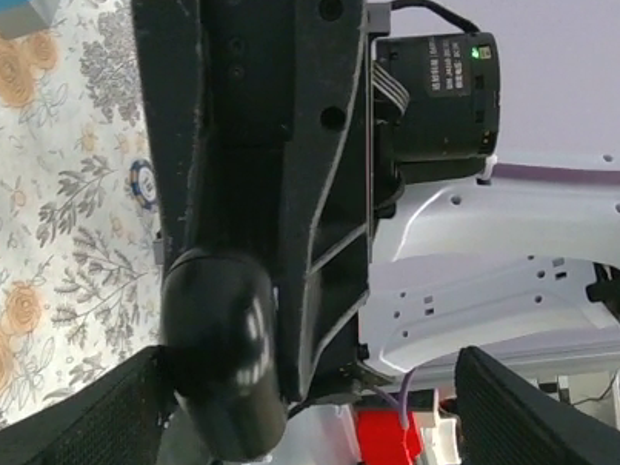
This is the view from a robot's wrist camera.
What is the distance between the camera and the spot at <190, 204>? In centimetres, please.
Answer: About 18.4 centimetres
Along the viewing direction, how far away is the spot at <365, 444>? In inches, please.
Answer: About 39.6 inches
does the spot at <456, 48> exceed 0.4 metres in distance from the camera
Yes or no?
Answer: No
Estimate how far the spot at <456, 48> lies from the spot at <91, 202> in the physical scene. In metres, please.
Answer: About 0.279 metres
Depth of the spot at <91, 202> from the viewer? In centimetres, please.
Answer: About 45.9 centimetres
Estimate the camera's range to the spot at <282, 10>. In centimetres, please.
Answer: About 20.6 centimetres
